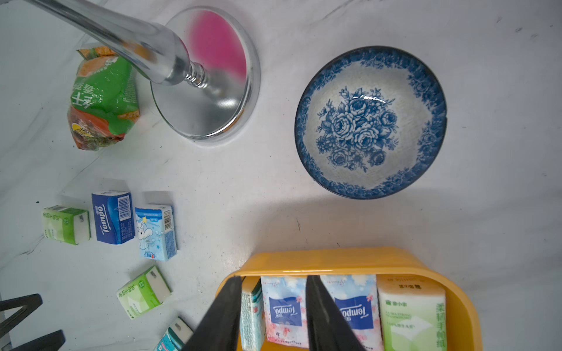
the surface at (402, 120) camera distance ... 19 cm.
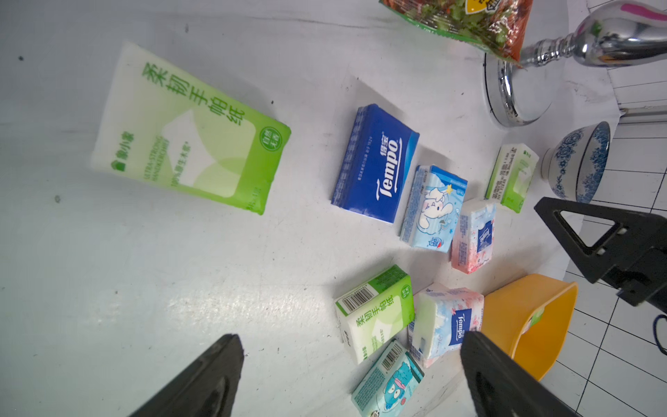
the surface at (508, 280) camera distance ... 41 cm.
